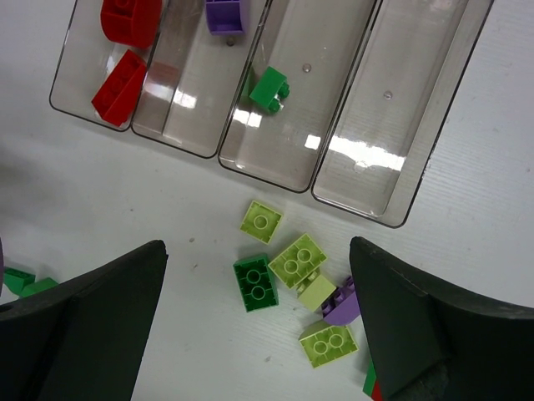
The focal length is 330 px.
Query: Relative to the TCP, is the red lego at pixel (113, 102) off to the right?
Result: No.
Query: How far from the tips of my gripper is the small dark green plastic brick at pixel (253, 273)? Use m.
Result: Approx. 0.173 metres.
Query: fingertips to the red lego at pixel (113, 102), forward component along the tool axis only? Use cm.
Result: Approx. 18.2 centimetres.
